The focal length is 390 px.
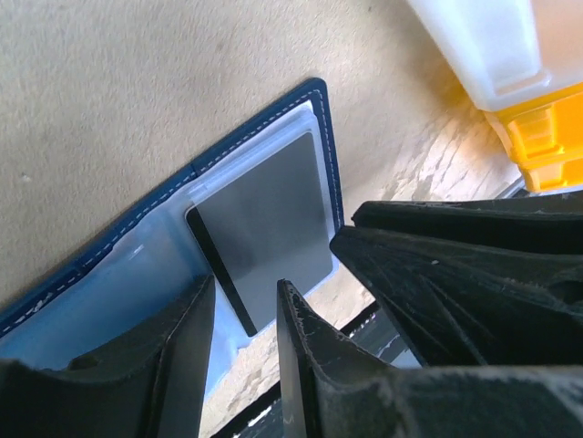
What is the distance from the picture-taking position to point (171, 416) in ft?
0.250

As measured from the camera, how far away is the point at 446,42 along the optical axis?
14.0cm

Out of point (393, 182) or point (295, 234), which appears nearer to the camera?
point (295, 234)

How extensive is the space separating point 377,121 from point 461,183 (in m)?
0.165

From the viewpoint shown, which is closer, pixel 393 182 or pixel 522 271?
pixel 522 271

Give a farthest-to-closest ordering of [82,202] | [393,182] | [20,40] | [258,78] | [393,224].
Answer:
[393,182], [393,224], [258,78], [82,202], [20,40]

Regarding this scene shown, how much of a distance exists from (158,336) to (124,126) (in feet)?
0.177

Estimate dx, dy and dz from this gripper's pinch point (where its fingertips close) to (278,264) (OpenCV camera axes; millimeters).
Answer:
(12, -6, 25)

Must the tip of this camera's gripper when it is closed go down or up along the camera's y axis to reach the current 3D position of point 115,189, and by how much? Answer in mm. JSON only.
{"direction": "up", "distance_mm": 34}

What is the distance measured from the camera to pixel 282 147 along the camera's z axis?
0.141m

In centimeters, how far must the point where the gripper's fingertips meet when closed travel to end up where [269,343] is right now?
8.1

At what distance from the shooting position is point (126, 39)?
0.295 ft

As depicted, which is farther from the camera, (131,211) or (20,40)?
(131,211)

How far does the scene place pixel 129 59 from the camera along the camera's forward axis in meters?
0.093

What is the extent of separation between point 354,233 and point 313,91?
54 mm

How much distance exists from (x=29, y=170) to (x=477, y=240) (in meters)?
0.143

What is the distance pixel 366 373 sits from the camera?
0.219 ft

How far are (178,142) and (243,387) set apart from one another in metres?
0.156

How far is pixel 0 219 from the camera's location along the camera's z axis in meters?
0.087

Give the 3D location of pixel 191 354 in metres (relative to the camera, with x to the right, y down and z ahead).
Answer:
(-0.026, 0.035, 0.099)

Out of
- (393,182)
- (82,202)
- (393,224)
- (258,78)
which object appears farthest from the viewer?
(393,182)

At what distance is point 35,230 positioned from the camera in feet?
0.309

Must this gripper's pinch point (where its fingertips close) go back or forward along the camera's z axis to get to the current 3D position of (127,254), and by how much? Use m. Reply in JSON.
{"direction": "back", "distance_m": 0.032}

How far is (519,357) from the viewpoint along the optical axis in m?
0.121

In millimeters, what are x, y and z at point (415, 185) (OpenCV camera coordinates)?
(79, -21, 255)

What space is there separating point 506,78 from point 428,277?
9.8 cm

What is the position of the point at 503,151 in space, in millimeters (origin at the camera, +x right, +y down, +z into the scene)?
(189, -60, 362)
